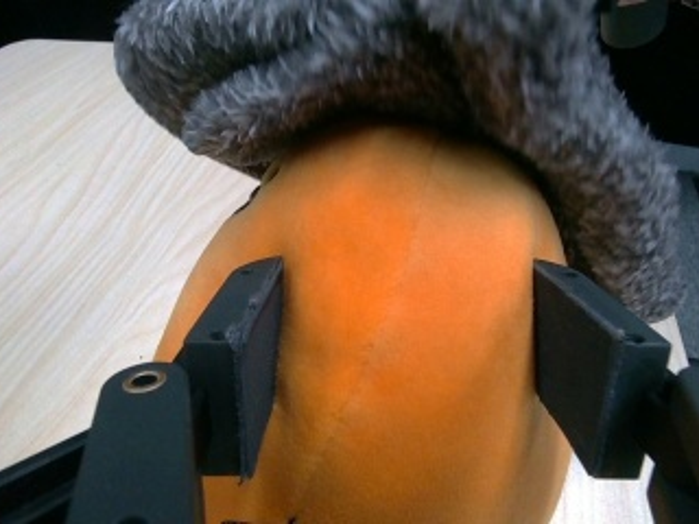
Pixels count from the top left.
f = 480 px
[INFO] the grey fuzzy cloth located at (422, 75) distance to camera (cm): 8.9
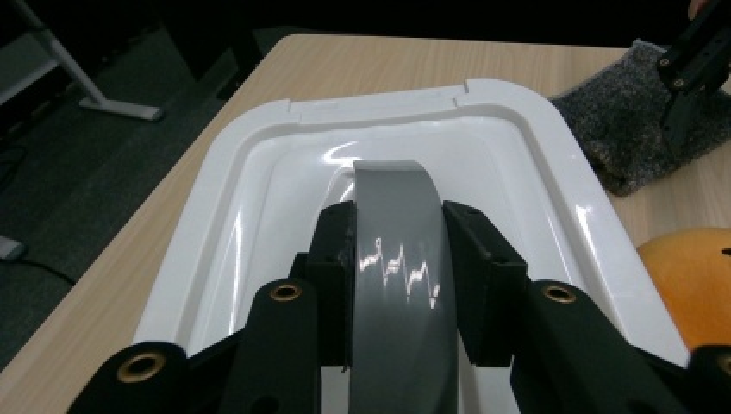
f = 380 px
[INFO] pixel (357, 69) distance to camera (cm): 49.9
